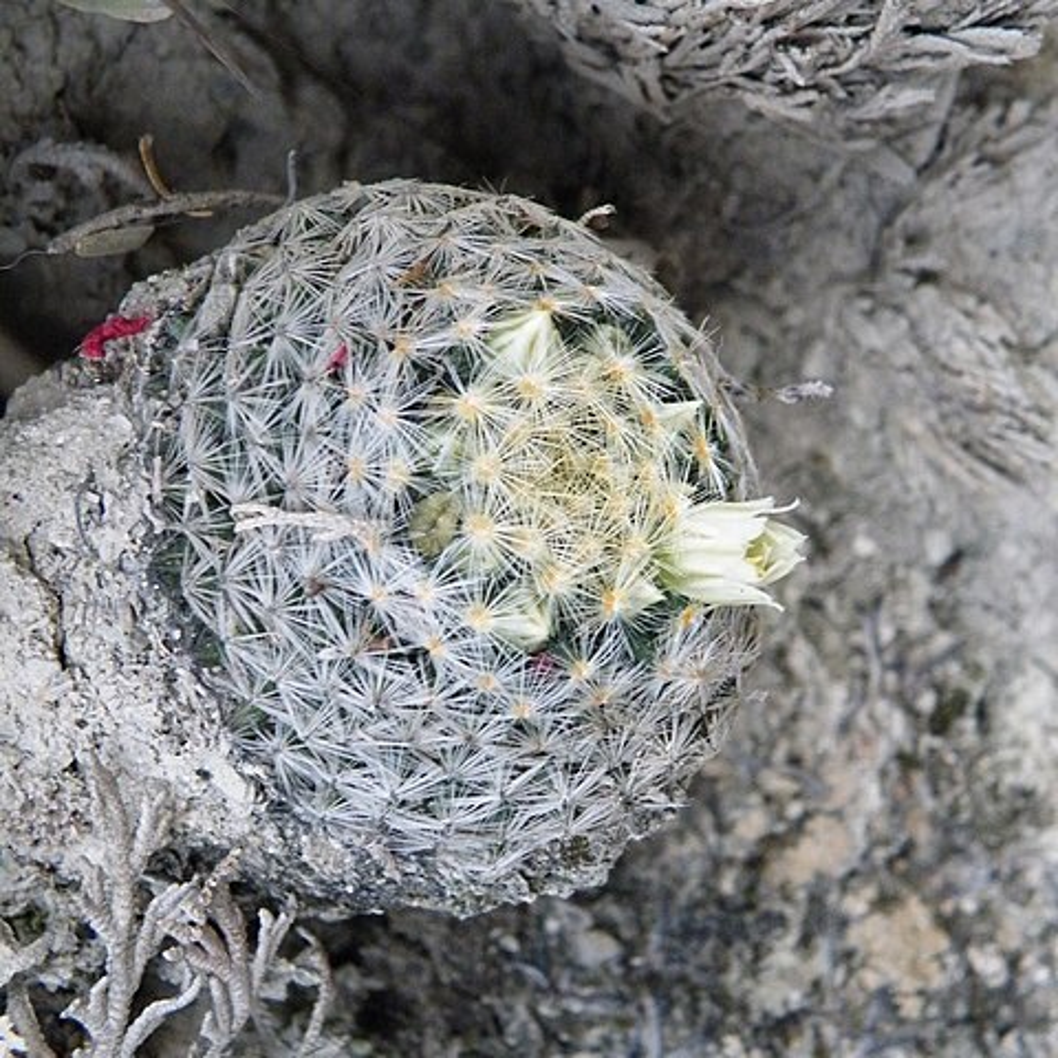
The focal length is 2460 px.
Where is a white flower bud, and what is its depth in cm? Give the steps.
Position in the image: (728, 552)
Edges: (660, 563), (803, 541)
Size in pixels = √((803 − 660)² + (563 − 541)²) = 145 px
Actual size ≈ 1.2 cm
Distance = focal length × actual size / size in pixels = 2460 × 1.2 / 145 = 20.4 cm
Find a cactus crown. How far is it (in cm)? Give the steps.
Position in the image: (446, 521)
Edges: (333, 197), (571, 871)
Size in pixels = √((571 − 333)² + (871 − 197)²) = 715 px
Actual size ≈ 6.2 cm
Distance = focal length × actual size / size in pixels = 2460 × 6.2 / 715 = 21.3 cm
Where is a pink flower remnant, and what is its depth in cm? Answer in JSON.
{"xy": [111, 333], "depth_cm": 23.4}
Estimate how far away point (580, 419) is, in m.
0.21
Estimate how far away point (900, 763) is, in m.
0.29
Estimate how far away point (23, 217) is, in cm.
26.6
